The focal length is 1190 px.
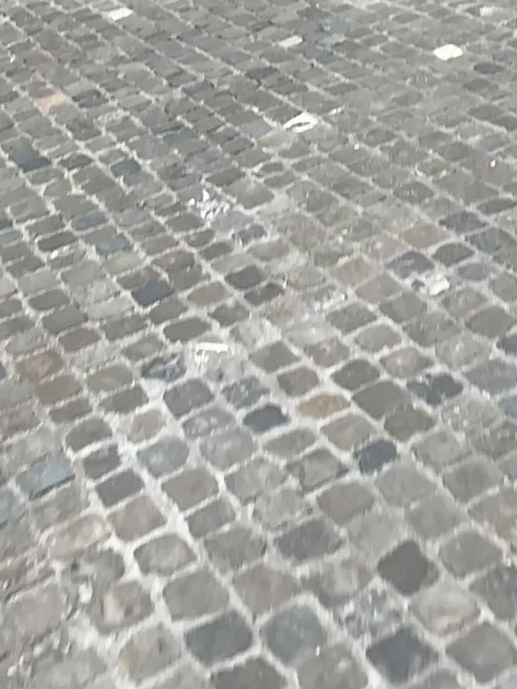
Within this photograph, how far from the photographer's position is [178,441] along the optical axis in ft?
7.58

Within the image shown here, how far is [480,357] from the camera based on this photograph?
2.34 m

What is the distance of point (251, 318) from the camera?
2.61m

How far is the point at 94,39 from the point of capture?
4312 millimetres

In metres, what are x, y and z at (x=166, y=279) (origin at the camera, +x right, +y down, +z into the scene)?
(-0.22, -0.15, 2.81)

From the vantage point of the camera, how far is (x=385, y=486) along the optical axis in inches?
82.5

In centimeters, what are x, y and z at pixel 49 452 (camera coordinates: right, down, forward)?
(-40, 21, 235)

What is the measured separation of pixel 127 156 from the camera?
343cm

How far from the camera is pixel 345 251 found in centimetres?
277

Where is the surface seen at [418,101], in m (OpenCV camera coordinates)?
(0.47, -0.71, 3.41)

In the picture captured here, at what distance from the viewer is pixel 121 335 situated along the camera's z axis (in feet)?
8.71

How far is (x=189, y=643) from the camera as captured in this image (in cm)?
189
